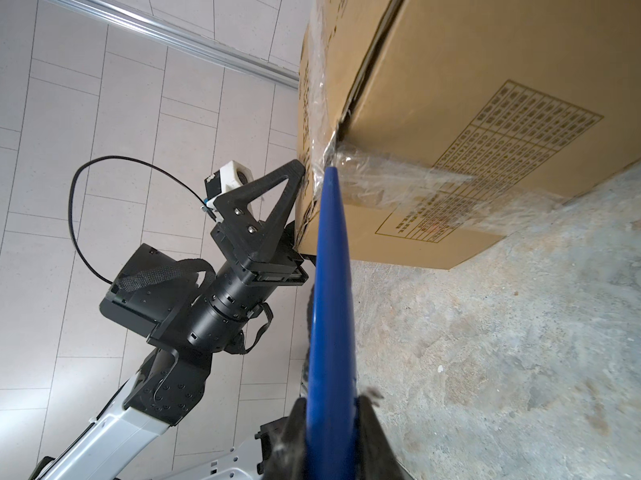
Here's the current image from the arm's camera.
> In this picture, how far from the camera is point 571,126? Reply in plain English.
Estimated at 14.6 cm.
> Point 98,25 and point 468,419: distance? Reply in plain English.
About 98.9 cm.
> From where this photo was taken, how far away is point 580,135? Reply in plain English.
Looks like 15.0 cm.
